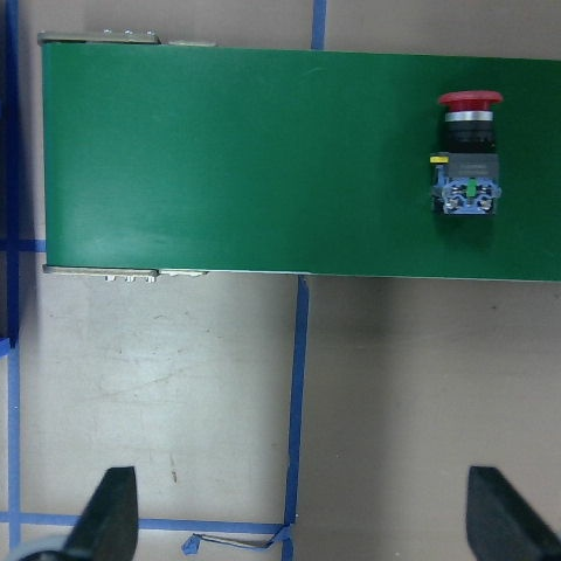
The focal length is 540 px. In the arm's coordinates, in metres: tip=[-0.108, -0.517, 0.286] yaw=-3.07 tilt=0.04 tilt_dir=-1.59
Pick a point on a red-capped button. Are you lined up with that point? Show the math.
Red-capped button: at (476, 99)
Spot straight below the gripper: (281, 325)
Offset right in the image ≈ 0.126 m
Offset up in the image ≈ 0.158 m
Image right, in the arm's axes = (cos(yaw), sin(yaw)) = (cos(-3.07), sin(-3.07)) = (-0.997, -0.072)
Image up, in the arm's axes = (-sin(yaw), cos(yaw)) = (0.072, -0.997)
Move = offset right · image right + offset up · image up = 0.126 · (-0.997, -0.072) + 0.158 · (0.072, -0.997) = (-0.114, -0.167) m
New position = tip + move = (-0.108, -0.517) + (-0.114, -0.167) = (-0.222, -0.684) m
Length of the move = √((-0.114)² + (-0.167)²) = 0.202 m
Lined up (within 0.02 m)? 0.202 ≥ 0.02, so no
